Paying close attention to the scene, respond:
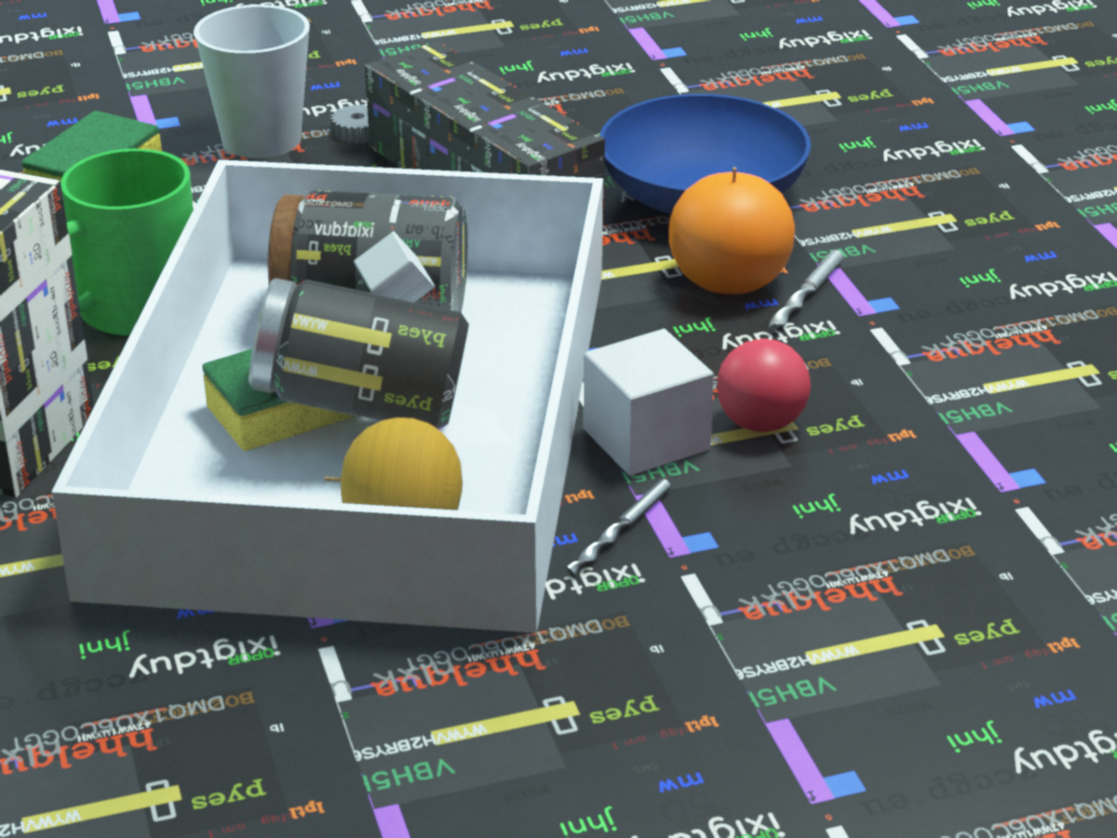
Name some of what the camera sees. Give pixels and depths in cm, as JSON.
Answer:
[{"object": "ball", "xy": [763, 385], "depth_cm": 132.1}, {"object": "box", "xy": [471, 120], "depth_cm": 155.5}]

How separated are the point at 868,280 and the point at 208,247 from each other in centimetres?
44.4

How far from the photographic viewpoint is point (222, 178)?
148.6cm

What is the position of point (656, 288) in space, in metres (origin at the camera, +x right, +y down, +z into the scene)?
(0.067, -0.089, 1.500)

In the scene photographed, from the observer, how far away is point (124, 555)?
3.945 feet

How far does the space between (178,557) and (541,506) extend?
0.653 ft

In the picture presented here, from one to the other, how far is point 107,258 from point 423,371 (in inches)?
10.41

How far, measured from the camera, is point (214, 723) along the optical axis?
1142mm

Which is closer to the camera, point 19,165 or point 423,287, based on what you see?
point 423,287

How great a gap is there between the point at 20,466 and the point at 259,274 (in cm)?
27.0

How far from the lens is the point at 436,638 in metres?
1.198

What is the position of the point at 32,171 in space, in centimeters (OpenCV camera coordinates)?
(-37.5, -17.6, 157.6)

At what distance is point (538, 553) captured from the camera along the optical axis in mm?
1185

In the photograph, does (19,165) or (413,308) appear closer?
(413,308)

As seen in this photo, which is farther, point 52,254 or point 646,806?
point 52,254

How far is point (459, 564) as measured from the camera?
118.0 centimetres

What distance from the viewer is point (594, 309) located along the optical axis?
146.5 centimetres

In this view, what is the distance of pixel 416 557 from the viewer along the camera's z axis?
1.181 metres
